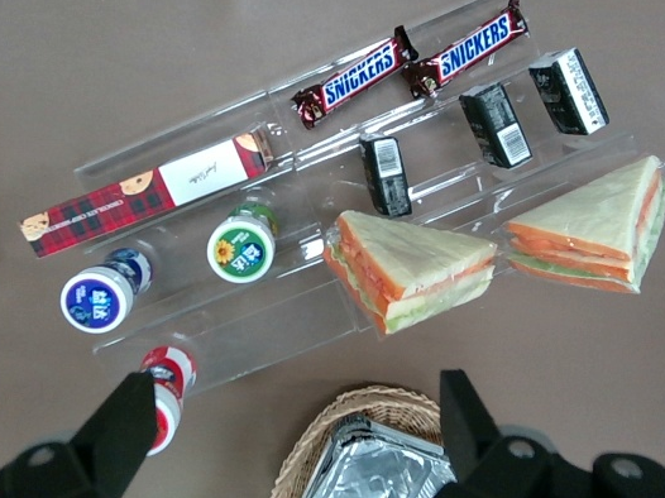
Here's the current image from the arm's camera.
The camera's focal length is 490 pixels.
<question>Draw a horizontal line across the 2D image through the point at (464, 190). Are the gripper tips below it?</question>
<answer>yes</answer>
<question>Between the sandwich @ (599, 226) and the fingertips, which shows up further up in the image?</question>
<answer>the sandwich @ (599, 226)</answer>
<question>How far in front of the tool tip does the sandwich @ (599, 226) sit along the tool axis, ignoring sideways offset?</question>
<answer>19.9 centimeters</answer>
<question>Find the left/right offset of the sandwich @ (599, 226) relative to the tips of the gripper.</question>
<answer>20.1 centimeters right</answer>
